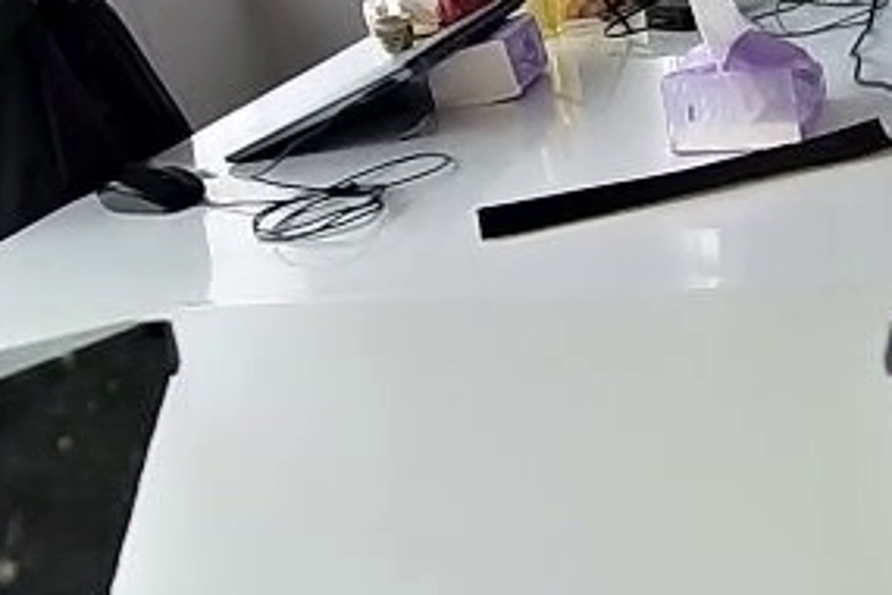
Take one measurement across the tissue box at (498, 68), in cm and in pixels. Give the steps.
Actual span ≈ 12.9 cm
Endpoints: (436, 105), (542, 43)
Span in pixels = sqrt((542 - 436)^2 + (105 - 43)^2) = 123 px
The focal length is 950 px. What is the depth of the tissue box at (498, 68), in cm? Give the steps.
Depth = focal length * actual span / span in pixels = 950 * 12.9 / 123 = 99.6 cm
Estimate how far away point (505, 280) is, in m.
0.570
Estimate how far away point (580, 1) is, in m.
1.216
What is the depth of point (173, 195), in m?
0.822
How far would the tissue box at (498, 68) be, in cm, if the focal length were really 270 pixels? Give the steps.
Depth = focal length * actual span / span in pixels = 270 * 12.9 / 123 = 28.3 cm
